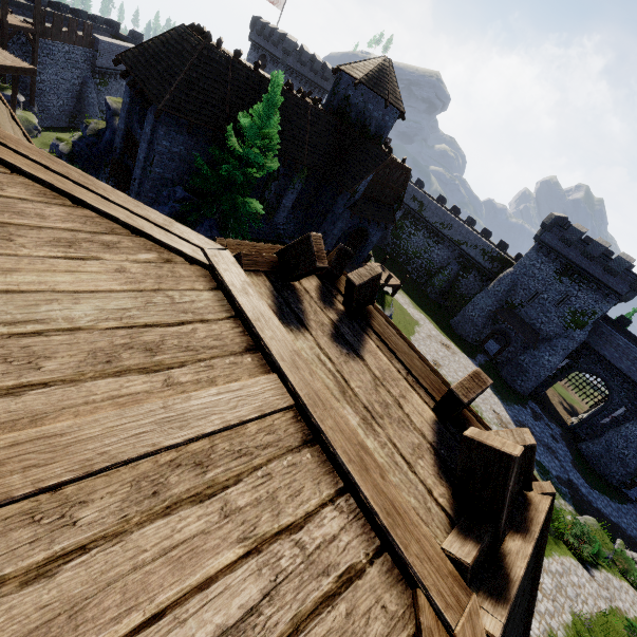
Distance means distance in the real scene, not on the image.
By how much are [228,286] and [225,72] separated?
2030 cm

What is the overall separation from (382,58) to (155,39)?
596 inches

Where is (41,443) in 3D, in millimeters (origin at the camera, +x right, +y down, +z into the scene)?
(-1001, 452, 1252)

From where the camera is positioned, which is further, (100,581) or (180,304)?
(180,304)

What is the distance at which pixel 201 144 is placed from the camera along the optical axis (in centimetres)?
1862

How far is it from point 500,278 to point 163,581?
4563 cm

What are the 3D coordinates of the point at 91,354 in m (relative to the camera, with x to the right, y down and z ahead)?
(-1.08, 0.17, 1.63)

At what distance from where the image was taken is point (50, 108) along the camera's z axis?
34.3 m

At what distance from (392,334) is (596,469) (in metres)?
44.9

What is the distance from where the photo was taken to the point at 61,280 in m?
1.87

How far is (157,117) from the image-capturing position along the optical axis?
1607 cm

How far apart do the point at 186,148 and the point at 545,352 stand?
4011cm

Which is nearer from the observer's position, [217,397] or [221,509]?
[221,509]

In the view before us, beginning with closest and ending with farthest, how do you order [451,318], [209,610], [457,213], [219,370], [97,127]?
[209,610] < [219,370] < [97,127] < [451,318] < [457,213]

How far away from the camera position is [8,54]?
22.8m

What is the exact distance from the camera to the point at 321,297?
3131mm

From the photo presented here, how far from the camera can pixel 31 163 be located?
2424 millimetres

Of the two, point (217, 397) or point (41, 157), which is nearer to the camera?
point (217, 397)

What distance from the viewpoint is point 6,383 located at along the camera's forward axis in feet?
4.51

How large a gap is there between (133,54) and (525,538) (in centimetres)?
2553

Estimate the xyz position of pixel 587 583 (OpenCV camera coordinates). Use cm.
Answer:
(1379, 1354, 1707)

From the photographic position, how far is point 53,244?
203 centimetres

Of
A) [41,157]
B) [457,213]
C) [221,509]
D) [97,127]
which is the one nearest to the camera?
[221,509]
